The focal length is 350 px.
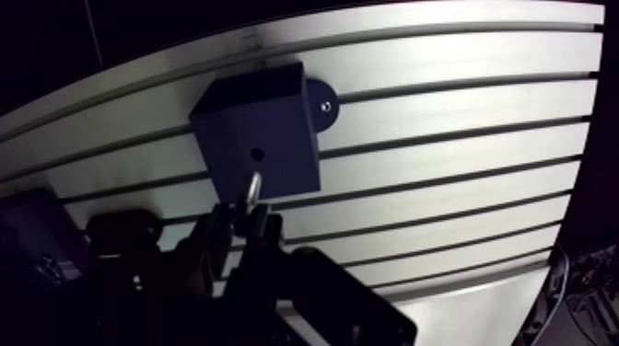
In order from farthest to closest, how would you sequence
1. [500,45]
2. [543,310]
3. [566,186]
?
[543,310]
[566,186]
[500,45]

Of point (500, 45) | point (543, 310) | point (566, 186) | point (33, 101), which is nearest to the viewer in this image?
point (500, 45)

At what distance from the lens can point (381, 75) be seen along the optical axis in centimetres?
27.2

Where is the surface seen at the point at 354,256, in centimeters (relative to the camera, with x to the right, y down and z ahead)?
(5.4, 8.3, 39.2)

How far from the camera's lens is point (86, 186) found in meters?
0.332

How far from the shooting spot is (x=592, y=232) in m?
1.720

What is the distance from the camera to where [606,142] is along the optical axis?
133.4 cm

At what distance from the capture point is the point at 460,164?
32.1cm

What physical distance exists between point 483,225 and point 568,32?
0.234 metres

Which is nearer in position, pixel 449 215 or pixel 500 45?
pixel 500 45

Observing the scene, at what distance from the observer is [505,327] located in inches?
19.38

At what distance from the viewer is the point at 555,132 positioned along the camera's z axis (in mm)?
299

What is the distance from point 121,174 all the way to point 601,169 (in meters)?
2.130

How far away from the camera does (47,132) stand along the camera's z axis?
0.957 ft

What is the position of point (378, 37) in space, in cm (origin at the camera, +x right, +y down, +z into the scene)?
(5.7, -11.5, 25.8)

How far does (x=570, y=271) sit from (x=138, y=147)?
8.174ft

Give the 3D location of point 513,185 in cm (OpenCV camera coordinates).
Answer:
(22.6, 0.3, 33.7)

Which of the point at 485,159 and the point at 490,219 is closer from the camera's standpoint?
the point at 485,159

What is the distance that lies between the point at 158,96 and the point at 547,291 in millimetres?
580

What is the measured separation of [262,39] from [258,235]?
173 millimetres

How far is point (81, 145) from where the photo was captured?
11.95 inches

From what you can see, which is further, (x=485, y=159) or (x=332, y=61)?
(x=485, y=159)

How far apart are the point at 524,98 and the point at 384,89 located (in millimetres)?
139
